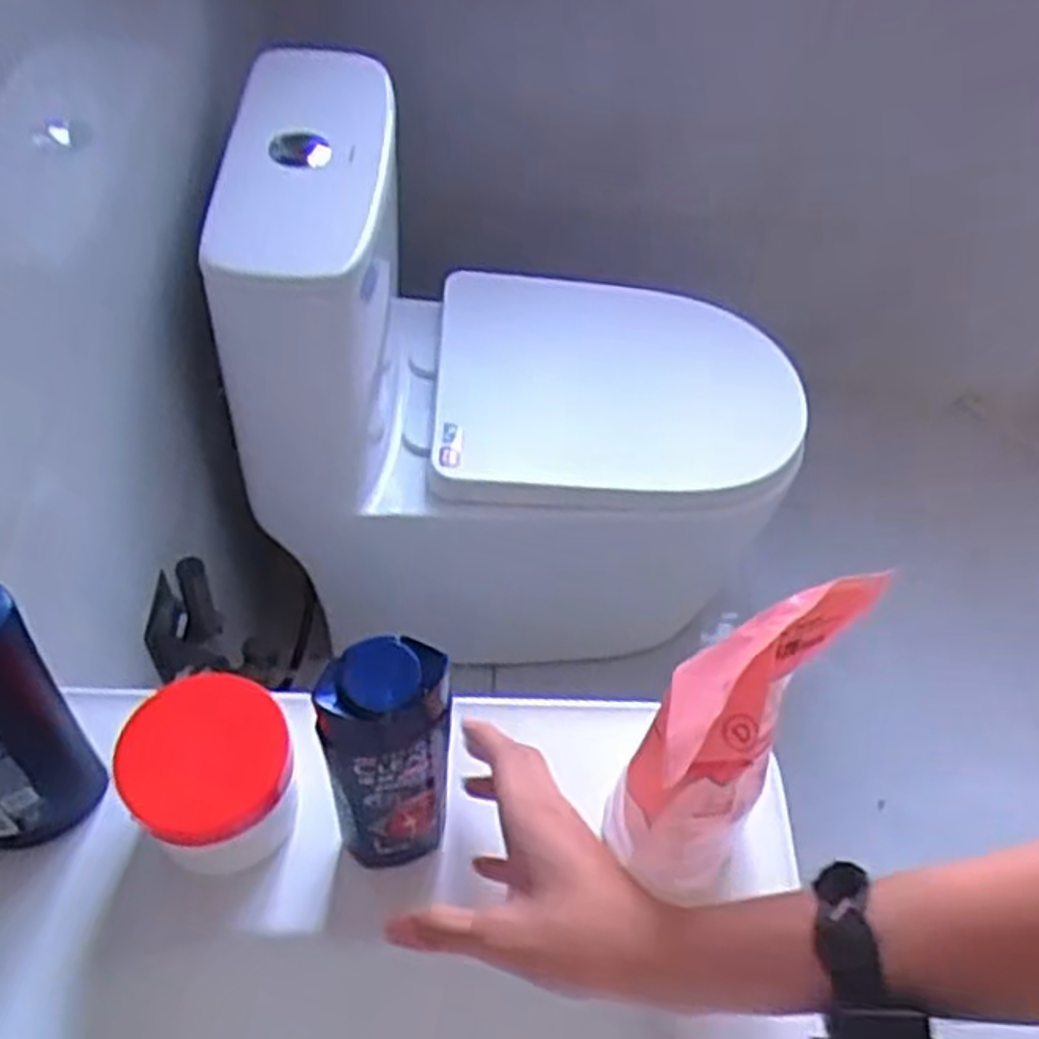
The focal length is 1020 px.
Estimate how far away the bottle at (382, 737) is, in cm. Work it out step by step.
Endpoints: (379, 635), (398, 865)
True size ≈ 10.5 cm
Size in pixels = √((398 - 379)² + (865 - 635)²) = 231 px
Distance = focal length × true size / size in pixels = 1020 × 10.5 / 231 = 46.4 cm
